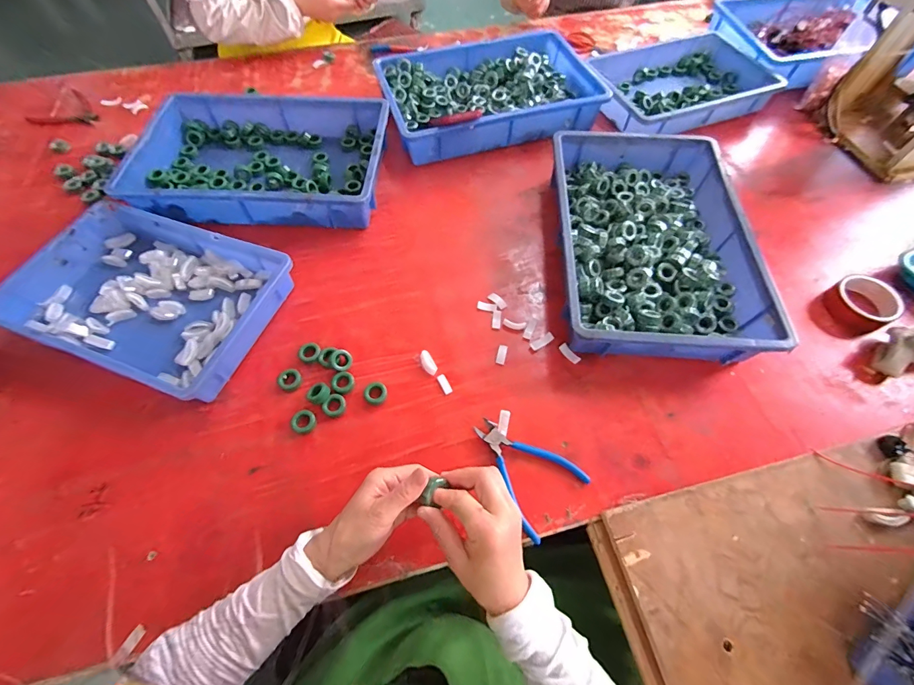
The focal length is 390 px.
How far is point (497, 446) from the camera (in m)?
0.480
